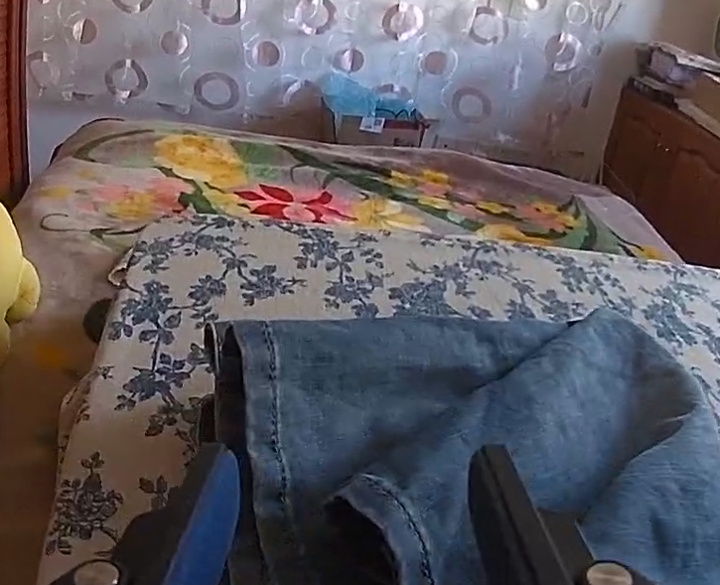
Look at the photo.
Operator: Is the distance from the camera to the spot at (144, 174) greater than the distance to the spot at (664, 6)?
[A] No
[B] Yes
Robot: [A] No
Operator: At what distance from the camera does the spot at (562, 173) appear?
[A] 352 cm
[B] 149 cm
[C] 229 cm
[D] 97 cm
Robot: [C] 229 cm
Operator: How far back from the lens is the spot at (187, 20)?
[A] 90 cm
[B] 182 cm
Robot: [B] 182 cm
Operator: How far from the spot at (664, 6) is the spot at (144, 174)?
[A] 100 cm
[B] 204 cm
Robot: [B] 204 cm
Operator: The spot at (601, 387) — depth?
[A] 20 cm
[B] 29 cm
Robot: [B] 29 cm
Operator: What is the Euclidean distance between the spot at (300, 117) and the spot at (187, 20)?
[A] 52 cm
[B] 32 cm
Robot: [A] 52 cm
